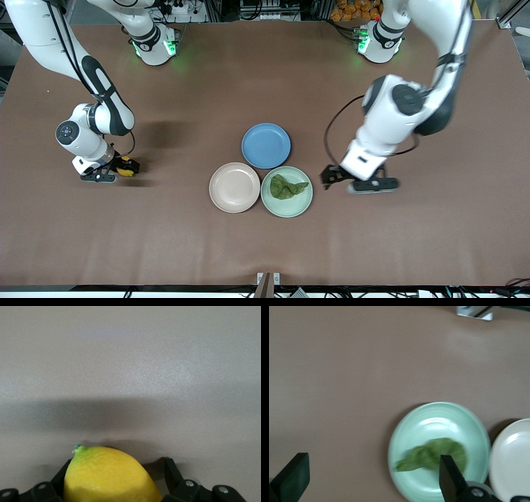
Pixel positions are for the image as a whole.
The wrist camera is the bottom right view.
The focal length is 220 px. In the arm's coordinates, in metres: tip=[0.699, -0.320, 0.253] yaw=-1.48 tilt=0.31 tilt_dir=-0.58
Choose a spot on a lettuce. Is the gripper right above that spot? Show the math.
Lettuce: pixel (433, 453)
Spot straight below the gripper: (357, 435)
Gap right in the picture ≈ 0.142 m
Gap up in the picture ≈ -0.037 m
Picture right, in the arm's axes = (cos(yaw), sin(yaw)) = (cos(-1.48), sin(-1.48)) = (0.091, -0.996)
Picture up, in the arm's axes = (-sin(yaw), cos(yaw)) = (0.996, 0.091)
Move = gap right × picture right + gap up × picture up = 0.142 × (0.091, -0.996) + (-0.037) × (0.996, 0.091) = (-0.024, -0.145) m
Target = tip + move = (0.699, -0.320) + (-0.024, -0.145) = (0.675, -0.465) m
Distance to move = √((-0.024)² + (-0.145)²) = 0.147 m
Lined up (within 0.02 m)? 0.147 ≥ 0.02, so no
